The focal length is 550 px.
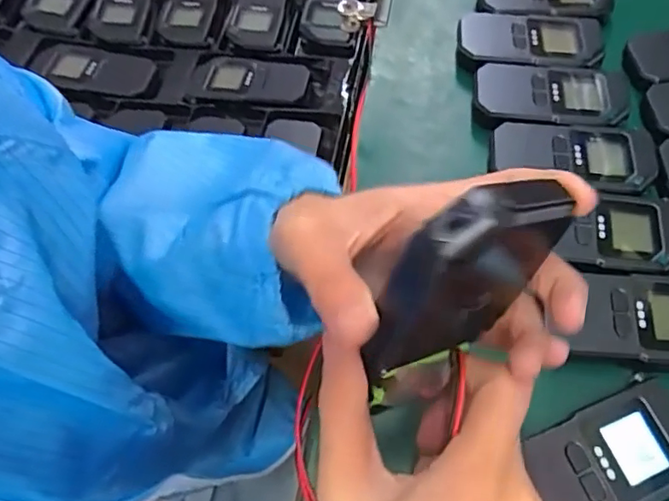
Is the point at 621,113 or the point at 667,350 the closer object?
the point at 667,350

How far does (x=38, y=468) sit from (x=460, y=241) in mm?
220

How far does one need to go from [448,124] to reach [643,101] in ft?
0.497

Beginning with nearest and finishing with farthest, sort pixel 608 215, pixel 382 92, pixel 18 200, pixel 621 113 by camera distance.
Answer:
pixel 18 200 → pixel 608 215 → pixel 621 113 → pixel 382 92

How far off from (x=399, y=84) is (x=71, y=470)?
0.327m

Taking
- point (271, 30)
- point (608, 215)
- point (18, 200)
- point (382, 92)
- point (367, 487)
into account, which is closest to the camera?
point (367, 487)

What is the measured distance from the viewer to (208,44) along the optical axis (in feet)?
2.030

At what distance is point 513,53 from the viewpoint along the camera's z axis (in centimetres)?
41.5

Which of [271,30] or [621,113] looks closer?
[621,113]

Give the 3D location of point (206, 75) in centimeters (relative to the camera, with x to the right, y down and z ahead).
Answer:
(-12.2, -17.6, 60.3)

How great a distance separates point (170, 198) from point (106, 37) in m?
0.400

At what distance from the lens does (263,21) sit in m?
0.623

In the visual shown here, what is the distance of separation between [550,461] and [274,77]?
1.515ft

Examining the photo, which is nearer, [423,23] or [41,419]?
[41,419]

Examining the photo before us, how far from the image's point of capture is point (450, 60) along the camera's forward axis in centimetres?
44.4

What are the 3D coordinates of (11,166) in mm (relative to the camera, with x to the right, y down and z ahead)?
(-118, -31, 239)

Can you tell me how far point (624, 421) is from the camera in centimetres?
27.0

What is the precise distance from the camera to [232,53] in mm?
605

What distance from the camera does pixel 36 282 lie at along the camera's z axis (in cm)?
24.2

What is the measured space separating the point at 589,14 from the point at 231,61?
0.351 metres

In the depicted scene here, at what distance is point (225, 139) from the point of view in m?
0.360

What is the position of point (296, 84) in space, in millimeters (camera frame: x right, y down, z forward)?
(-33, -166, 580)

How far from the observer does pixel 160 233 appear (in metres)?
0.303
